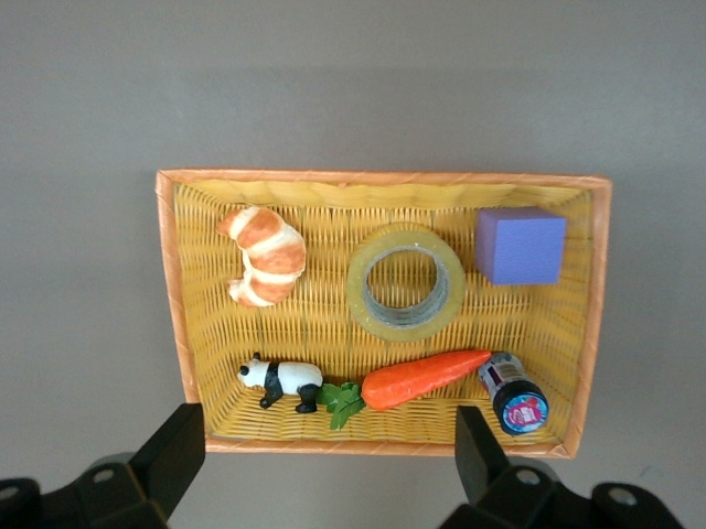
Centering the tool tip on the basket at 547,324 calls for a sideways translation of 0.209 metres to the right.
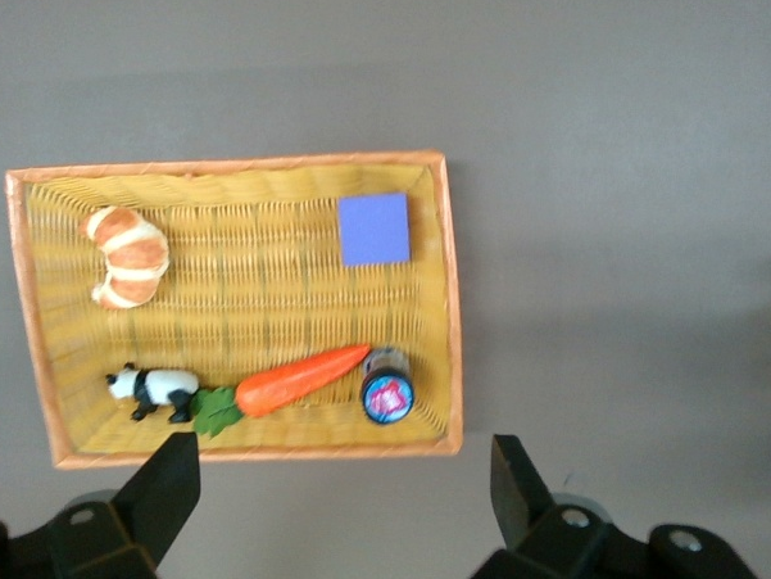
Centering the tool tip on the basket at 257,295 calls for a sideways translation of 0.113 metres to the left.
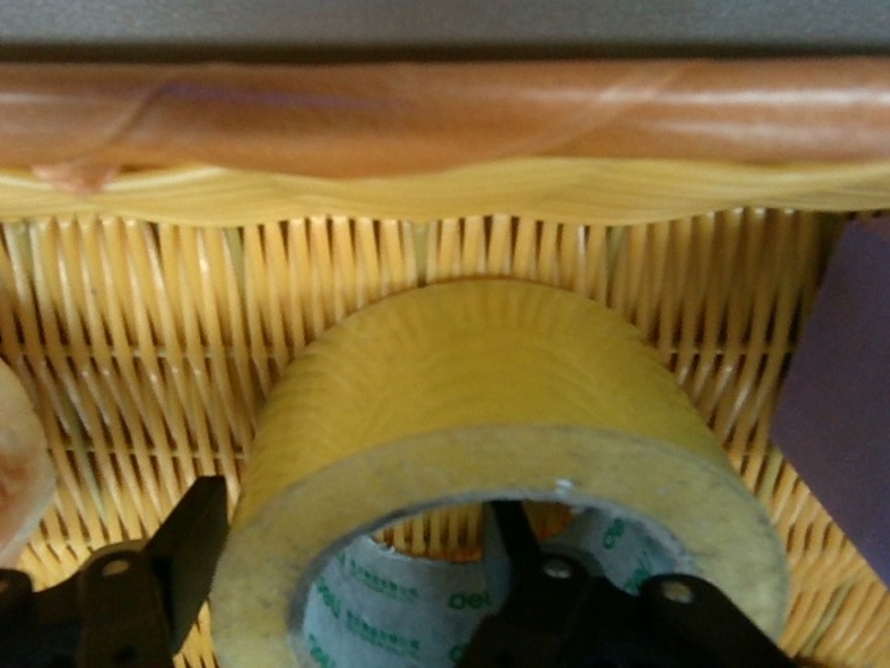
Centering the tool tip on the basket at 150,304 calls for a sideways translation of 0.045 metres to the left.
